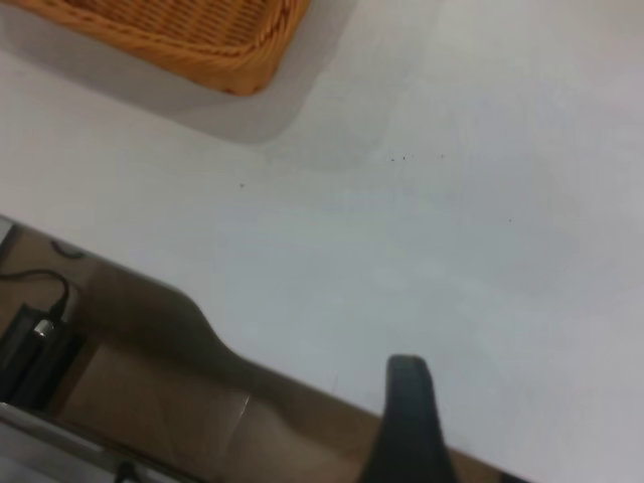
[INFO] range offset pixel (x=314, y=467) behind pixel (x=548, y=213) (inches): 29.8
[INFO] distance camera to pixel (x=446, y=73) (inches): 18.2
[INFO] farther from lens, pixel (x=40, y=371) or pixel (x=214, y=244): pixel (x=40, y=371)
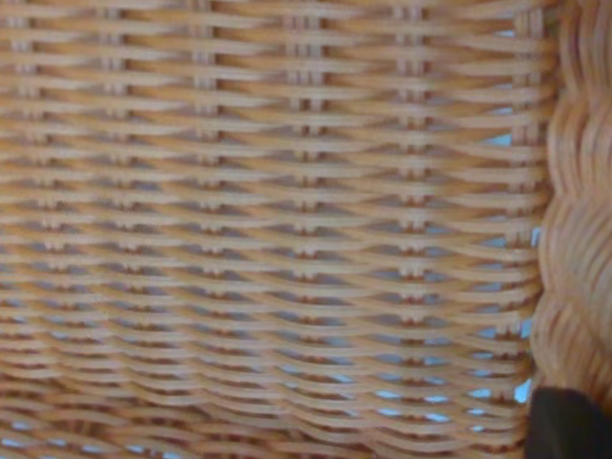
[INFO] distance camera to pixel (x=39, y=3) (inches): 7.9
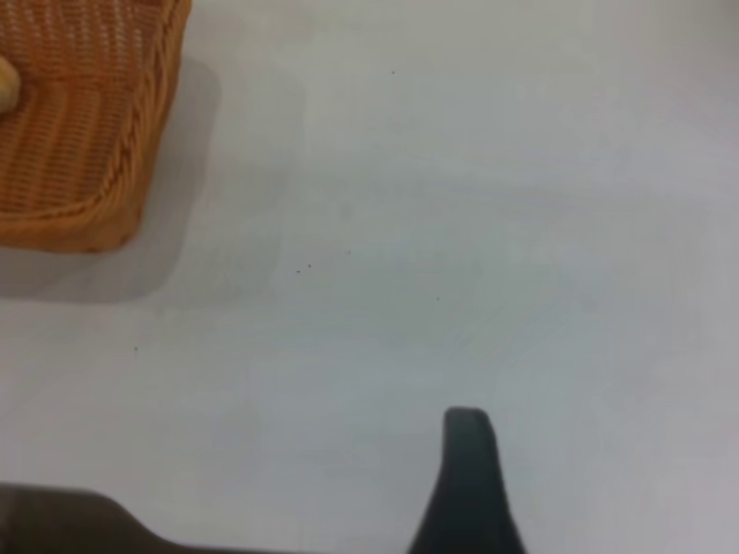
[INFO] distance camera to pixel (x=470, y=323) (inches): 17.6
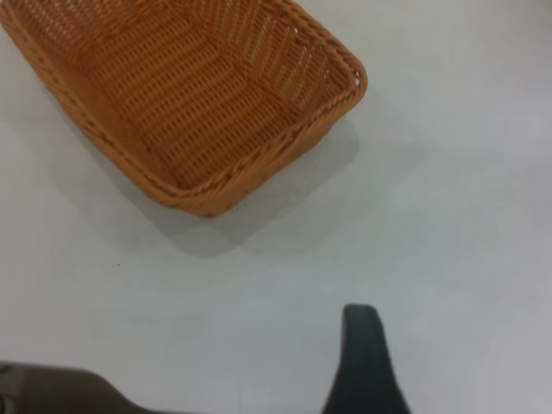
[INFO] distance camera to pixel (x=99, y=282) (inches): 17.0
